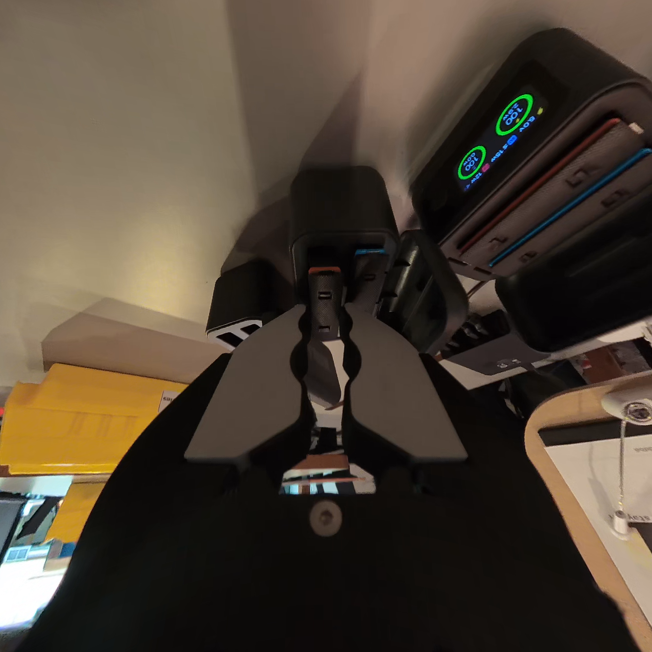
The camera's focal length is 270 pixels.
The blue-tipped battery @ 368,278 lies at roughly 12.6 centimeters from the camera.
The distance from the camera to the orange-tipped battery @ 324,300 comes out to 12.8 centimeters.
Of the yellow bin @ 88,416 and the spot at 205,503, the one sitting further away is the yellow bin @ 88,416.
